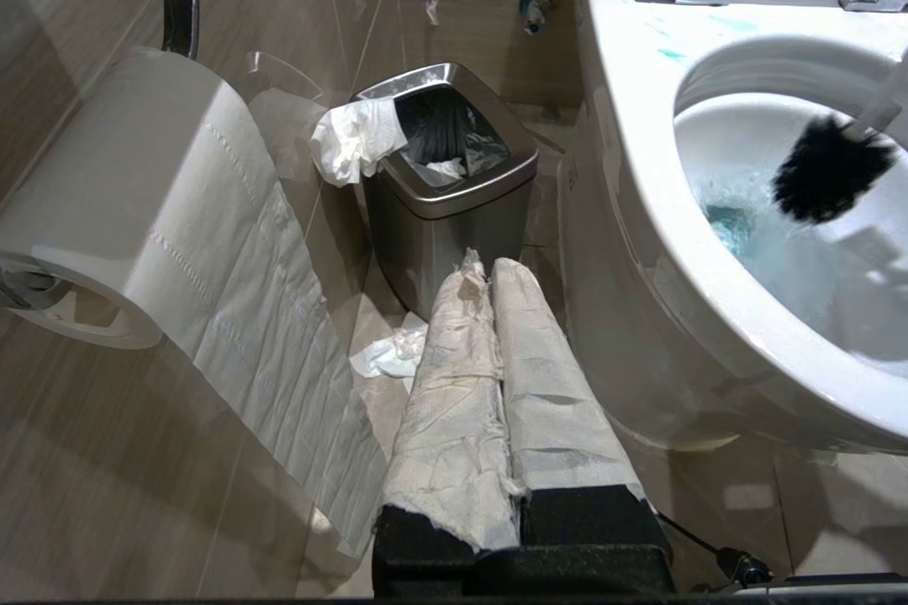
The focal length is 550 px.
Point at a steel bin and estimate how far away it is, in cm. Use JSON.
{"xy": [447, 202], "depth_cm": 62.6}
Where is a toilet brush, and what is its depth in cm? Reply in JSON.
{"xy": [829, 167], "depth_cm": 59.6}
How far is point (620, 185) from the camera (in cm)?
48.5
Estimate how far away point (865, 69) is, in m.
0.553
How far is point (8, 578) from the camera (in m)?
0.270
